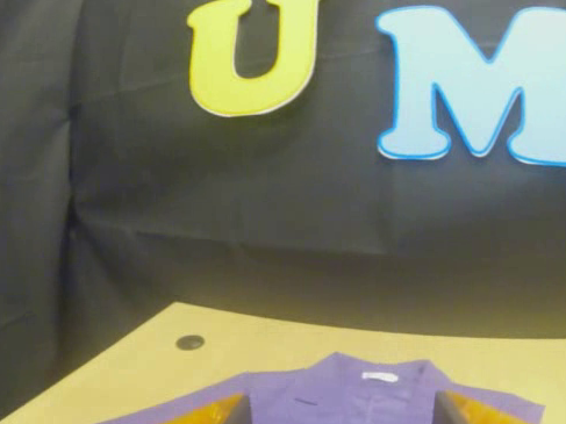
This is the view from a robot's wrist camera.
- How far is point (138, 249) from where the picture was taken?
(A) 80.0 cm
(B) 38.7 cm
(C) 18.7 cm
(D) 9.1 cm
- A
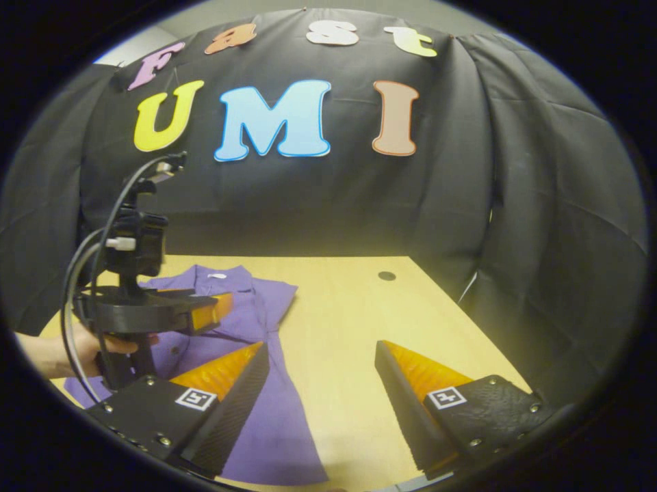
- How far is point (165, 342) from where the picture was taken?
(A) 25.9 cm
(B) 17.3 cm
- A
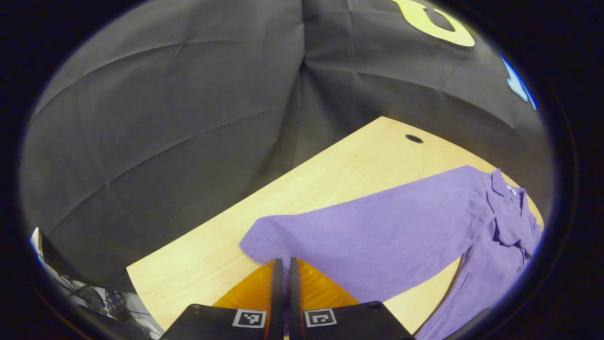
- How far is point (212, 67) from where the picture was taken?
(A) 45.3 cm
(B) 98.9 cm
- A
